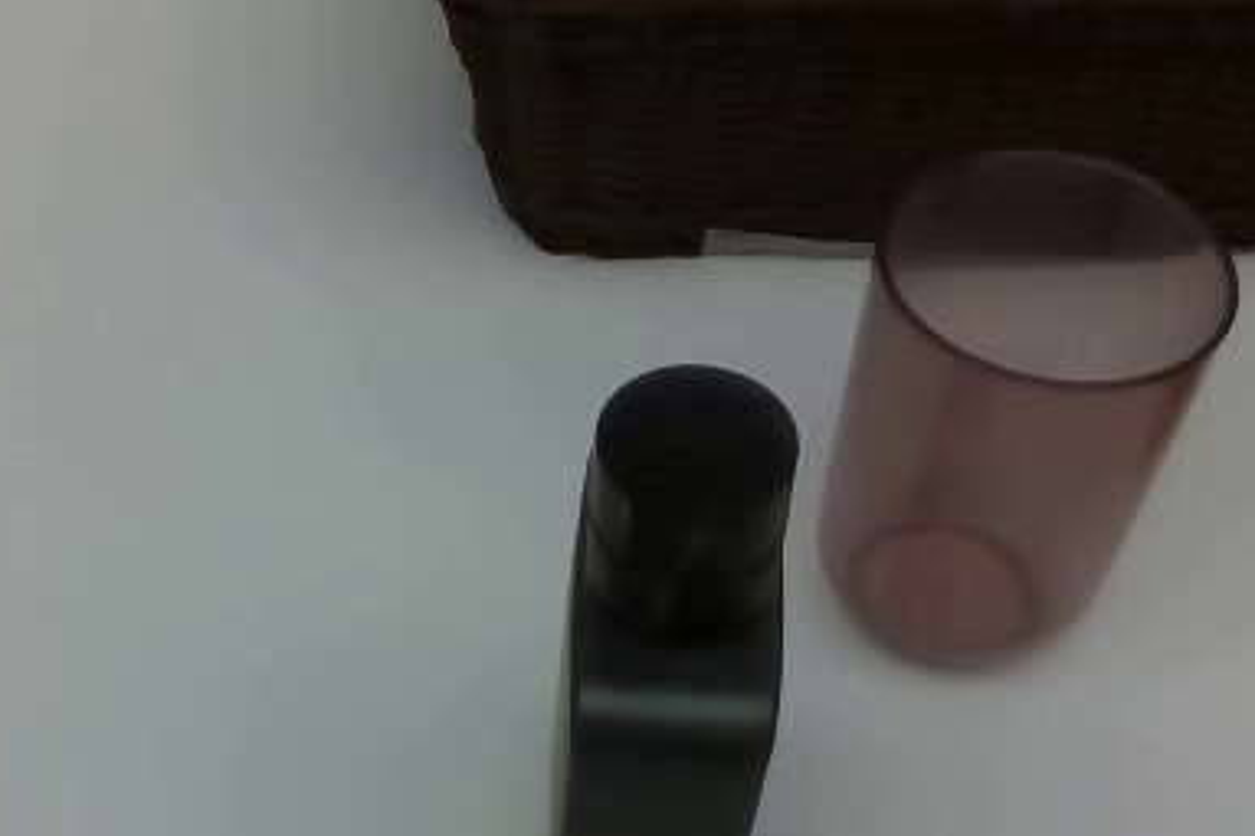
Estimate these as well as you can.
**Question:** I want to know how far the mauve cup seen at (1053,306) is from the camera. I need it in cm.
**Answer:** 40.0 centimeters.

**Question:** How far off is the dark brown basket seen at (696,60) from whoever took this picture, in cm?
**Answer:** 44.5 centimeters.

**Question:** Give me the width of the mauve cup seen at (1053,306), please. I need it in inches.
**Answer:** 2.4 inches.

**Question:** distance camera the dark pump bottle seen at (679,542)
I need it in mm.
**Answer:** 298 millimeters.

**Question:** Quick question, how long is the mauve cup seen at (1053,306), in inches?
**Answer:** 4.2 inches.

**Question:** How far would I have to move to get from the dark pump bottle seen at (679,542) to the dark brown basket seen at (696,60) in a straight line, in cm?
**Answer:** 19.0 centimeters.

